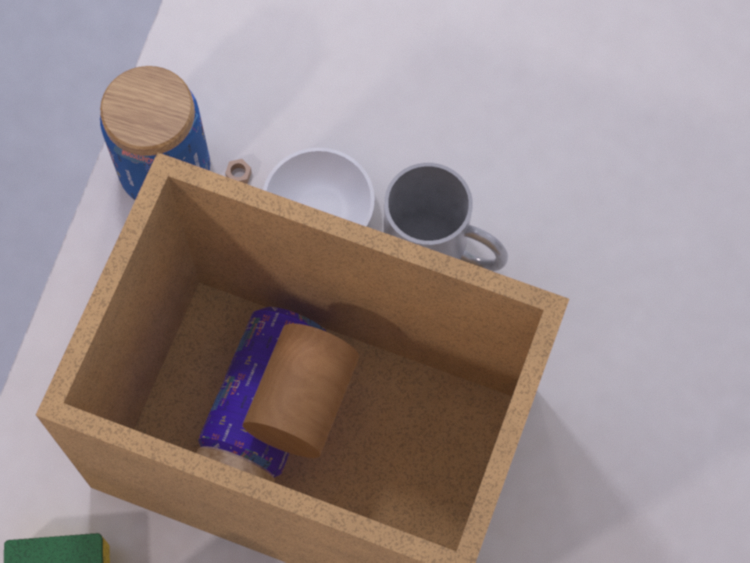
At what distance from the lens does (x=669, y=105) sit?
4.427 ft

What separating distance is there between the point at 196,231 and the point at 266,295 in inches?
4.23

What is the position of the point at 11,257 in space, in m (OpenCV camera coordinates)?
(-0.499, -0.033, 2.168)

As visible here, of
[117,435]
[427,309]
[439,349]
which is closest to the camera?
[117,435]

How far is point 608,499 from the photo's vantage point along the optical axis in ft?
4.047

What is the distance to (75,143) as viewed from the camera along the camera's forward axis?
2.226 m

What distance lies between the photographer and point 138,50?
7.470ft

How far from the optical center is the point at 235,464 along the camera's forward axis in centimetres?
117.1

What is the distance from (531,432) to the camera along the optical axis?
1.251 m

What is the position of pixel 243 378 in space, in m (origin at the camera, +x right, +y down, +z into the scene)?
(-0.100, 0.074, 1.194)

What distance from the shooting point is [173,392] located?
125.8cm

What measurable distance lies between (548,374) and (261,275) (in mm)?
247

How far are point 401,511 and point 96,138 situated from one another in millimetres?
1149

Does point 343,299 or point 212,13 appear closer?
point 343,299

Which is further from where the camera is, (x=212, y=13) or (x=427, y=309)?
(x=212, y=13)

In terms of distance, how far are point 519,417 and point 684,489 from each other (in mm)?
266

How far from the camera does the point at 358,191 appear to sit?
4.287 feet
